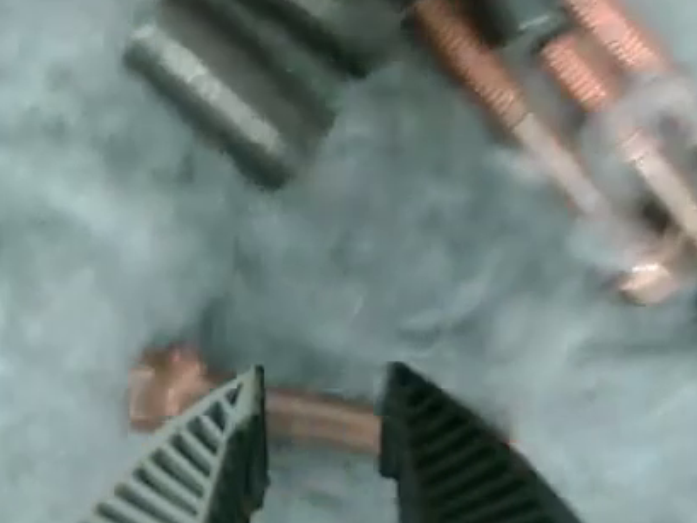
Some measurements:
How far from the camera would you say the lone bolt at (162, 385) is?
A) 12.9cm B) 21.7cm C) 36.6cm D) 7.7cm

A) 12.9cm

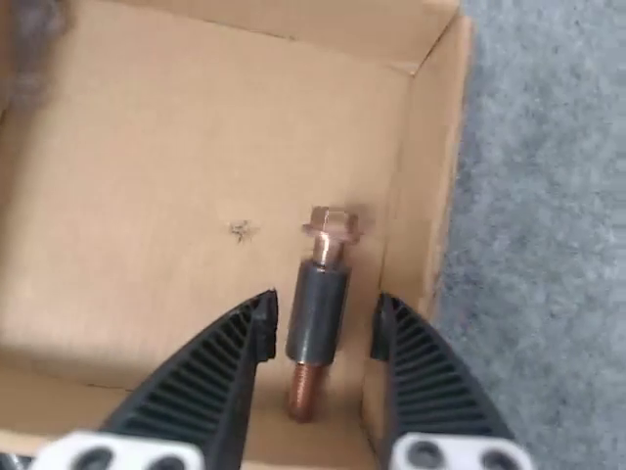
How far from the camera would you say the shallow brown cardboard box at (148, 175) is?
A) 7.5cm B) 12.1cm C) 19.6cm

C) 19.6cm

